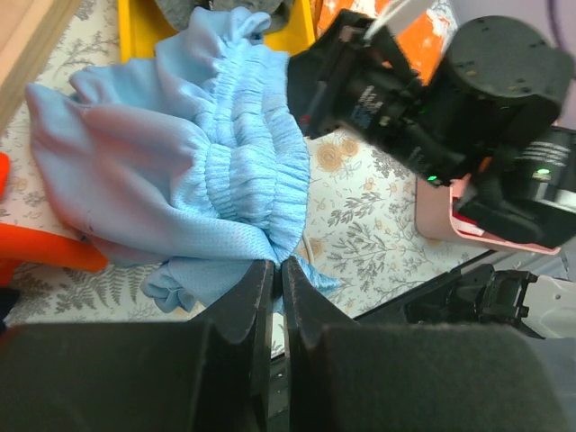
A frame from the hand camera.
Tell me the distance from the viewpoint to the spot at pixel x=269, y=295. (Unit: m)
0.115 m.

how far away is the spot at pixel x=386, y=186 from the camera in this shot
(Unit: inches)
22.2 in.

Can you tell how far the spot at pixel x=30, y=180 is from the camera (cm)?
39.4 cm.

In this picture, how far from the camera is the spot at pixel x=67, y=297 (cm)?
39.1 cm.

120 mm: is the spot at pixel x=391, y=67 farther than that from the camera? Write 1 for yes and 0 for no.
1

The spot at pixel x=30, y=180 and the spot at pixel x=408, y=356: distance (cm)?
47.1 cm.

